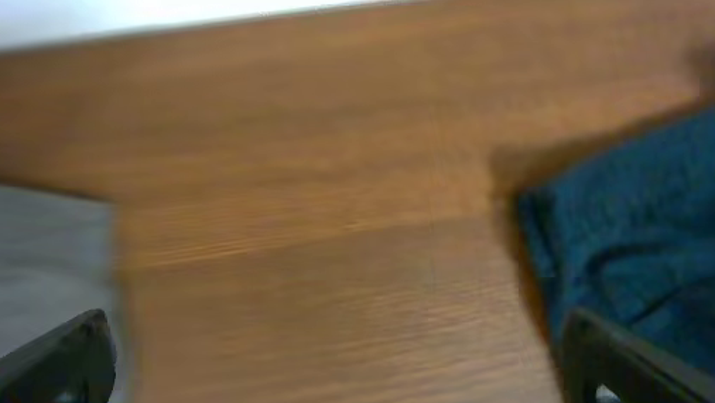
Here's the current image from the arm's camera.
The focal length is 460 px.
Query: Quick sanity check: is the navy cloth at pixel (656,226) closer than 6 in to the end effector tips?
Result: no
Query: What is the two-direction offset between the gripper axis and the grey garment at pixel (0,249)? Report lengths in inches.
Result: left: 7.4 in, down: 3.1 in
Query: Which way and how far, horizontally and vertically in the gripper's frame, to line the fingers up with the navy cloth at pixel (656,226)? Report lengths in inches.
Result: right: 7.8 in, down: 3.4 in
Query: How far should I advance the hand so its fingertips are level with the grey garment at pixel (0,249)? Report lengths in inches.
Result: approximately 5.3 in
